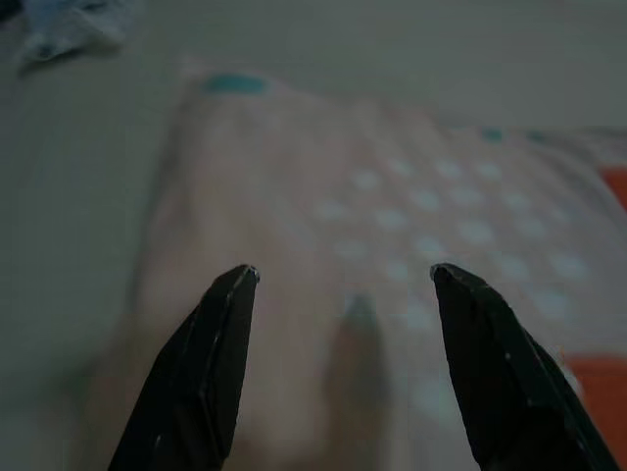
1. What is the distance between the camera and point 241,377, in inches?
3.7 in
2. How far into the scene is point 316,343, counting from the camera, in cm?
14.2 cm
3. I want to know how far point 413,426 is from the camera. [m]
0.127 m
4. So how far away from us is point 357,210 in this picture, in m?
0.187 m
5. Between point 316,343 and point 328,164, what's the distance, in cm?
10.1 cm
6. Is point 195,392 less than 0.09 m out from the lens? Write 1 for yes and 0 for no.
1
